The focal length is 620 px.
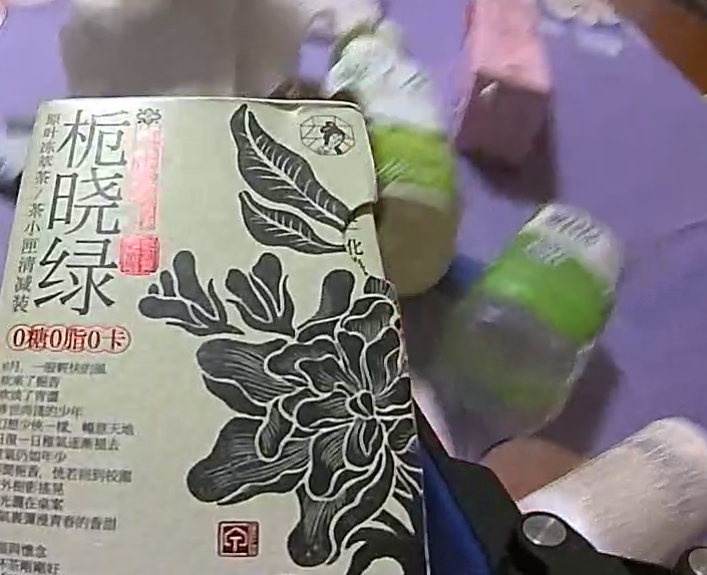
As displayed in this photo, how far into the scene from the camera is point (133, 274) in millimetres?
98

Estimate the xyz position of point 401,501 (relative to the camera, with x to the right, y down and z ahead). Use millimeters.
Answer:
(8, 32, 90)

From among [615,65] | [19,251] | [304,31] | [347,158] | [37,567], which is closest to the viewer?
[37,567]

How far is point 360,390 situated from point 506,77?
0.681 feet

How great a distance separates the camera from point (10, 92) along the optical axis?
28.1 centimetres

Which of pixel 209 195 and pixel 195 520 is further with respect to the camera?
pixel 209 195

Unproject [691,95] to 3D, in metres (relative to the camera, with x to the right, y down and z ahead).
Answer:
(0.250, -0.127, 0.379)

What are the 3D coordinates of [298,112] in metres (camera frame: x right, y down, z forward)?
(-0.011, -0.036, 0.124)

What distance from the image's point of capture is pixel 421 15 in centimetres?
37.8

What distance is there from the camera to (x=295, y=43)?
0.279 m

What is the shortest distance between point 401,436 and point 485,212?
194 mm

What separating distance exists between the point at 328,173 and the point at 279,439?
5.2cm

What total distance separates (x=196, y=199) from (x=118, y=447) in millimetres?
47

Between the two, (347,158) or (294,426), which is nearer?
(294,426)

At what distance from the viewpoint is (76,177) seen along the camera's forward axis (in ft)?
0.341

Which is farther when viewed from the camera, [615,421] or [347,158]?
[615,421]

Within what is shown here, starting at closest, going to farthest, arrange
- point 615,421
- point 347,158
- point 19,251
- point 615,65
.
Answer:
point 19,251 → point 347,158 → point 615,421 → point 615,65

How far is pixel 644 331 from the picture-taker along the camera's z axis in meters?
0.248

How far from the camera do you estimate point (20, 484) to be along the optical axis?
0.077 meters

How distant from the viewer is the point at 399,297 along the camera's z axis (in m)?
0.237

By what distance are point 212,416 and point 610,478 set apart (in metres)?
0.126

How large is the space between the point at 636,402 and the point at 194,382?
0.196 meters

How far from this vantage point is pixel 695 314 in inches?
10.17
